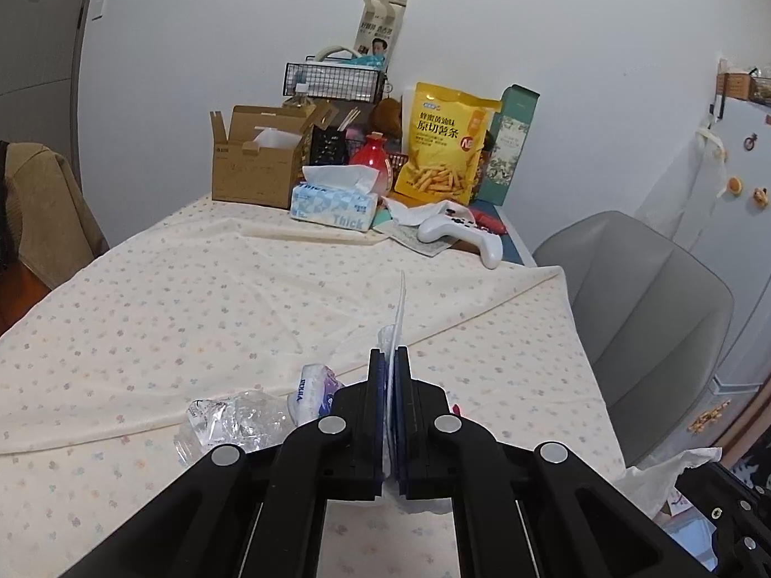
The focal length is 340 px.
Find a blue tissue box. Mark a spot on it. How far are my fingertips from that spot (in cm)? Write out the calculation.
Where the fingertips would meet: pixel (384, 361), depth: about 13.1 cm
Blue tissue box: pixel (337, 208), depth: about 55.1 cm
Forward = object depth - fingertip depth = 55.1 - 13.1 = 42.0 cm
Right of the fingertips: about -7.8 cm
Down from the fingertips: about -14.0 cm
Distance = sqrt(forward^2 + right^2 + down^2) = sqrt(42.0^2 + (-7.8)^2 + (-14.0)^2) = 45.0 cm
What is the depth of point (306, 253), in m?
0.48
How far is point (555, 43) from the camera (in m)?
0.75
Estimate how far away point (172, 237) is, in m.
0.44
